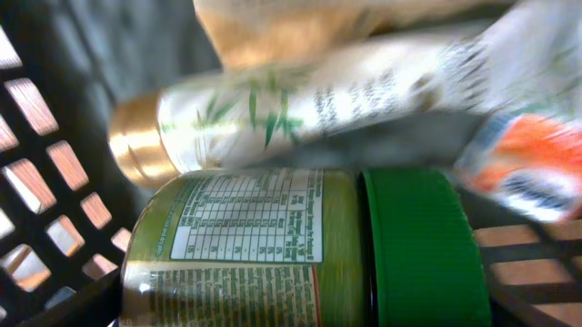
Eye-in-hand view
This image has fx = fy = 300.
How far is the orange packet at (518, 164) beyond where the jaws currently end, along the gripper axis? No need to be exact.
roughly 6 cm
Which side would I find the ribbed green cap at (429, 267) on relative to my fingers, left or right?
right
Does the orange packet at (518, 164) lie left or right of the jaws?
right
